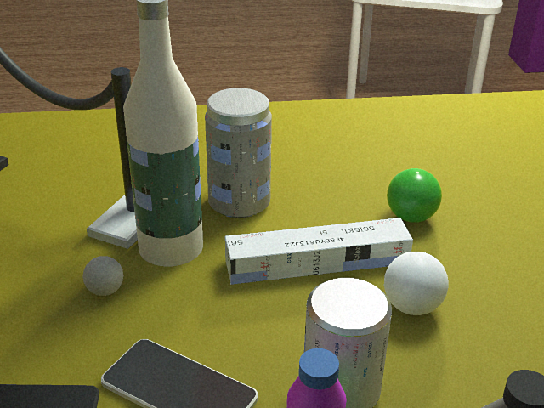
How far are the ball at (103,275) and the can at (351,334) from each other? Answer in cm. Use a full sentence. As the crow flies, the ball at (103,275) to the can at (351,334) is 29.8 cm.
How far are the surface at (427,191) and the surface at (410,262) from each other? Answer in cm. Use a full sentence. As the crow flies, the surface at (427,191) to the surface at (410,262) is 15.4 cm.
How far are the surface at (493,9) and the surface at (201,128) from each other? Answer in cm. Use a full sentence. As the crow flies, the surface at (493,9) to the surface at (201,128) is 131.2 cm.
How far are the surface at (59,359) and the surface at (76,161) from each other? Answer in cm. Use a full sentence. As the crow flies, the surface at (59,359) to the surface at (76,161) is 37.9 cm.
